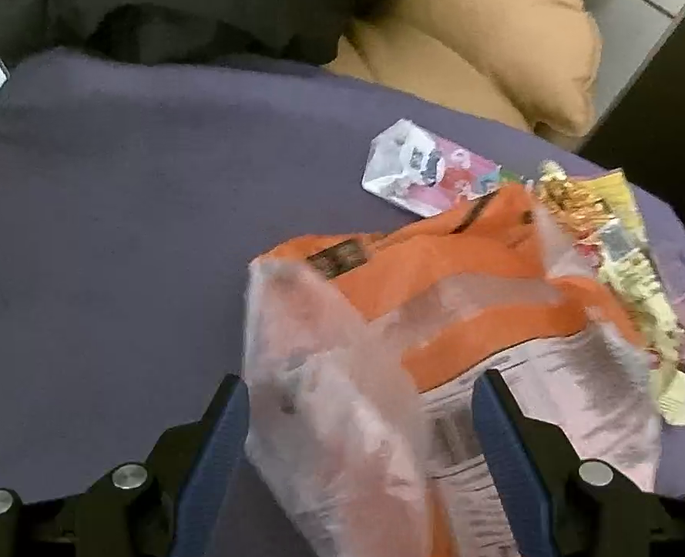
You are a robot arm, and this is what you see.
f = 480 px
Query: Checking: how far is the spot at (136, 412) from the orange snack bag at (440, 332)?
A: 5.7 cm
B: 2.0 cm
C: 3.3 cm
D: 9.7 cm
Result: D
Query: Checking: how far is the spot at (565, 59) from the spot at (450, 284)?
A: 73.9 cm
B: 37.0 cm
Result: B
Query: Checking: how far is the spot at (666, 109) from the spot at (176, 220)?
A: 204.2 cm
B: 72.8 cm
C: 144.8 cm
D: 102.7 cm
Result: B
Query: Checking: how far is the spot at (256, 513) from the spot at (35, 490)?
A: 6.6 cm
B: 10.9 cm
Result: A
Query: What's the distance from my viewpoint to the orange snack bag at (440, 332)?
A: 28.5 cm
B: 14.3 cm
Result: B
